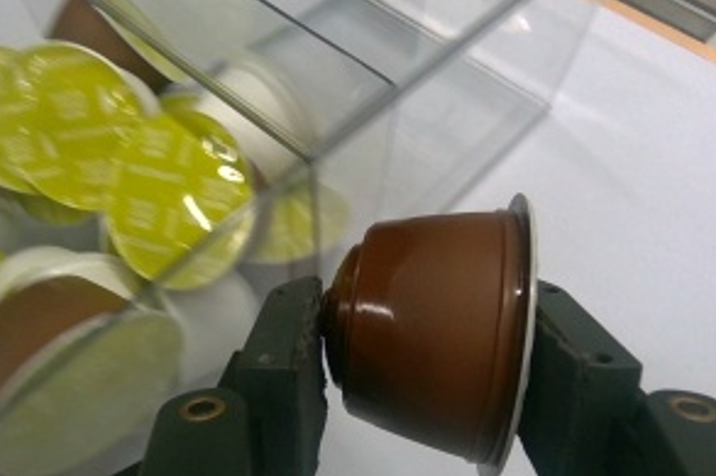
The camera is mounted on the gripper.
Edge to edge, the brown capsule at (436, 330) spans 0.035 metres.
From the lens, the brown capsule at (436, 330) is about 0.085 metres away.
